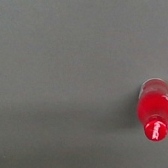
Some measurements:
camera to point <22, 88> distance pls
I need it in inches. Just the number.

23.5

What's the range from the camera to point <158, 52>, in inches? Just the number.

21.2

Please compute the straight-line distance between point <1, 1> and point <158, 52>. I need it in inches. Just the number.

10.6

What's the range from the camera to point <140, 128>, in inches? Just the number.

22.4

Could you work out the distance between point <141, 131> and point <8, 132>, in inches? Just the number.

9.6

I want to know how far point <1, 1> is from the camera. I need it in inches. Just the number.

22.5

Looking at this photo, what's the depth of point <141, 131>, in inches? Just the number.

22.5

